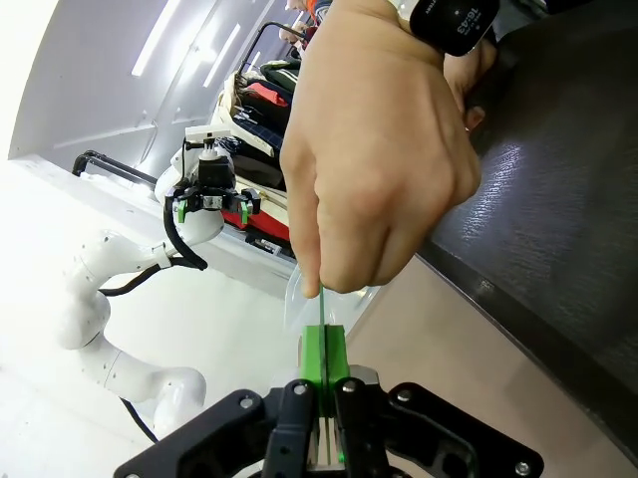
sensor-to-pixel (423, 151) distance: 0.6 feet.
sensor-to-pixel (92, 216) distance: 5.4 feet.
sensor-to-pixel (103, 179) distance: 6.5 feet.
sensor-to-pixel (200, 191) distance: 1.9 feet.
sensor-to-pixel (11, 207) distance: 5.2 feet.
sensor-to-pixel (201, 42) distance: 12.0 feet.
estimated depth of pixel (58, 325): 2.1 feet.
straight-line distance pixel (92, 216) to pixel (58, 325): 4.0 feet.
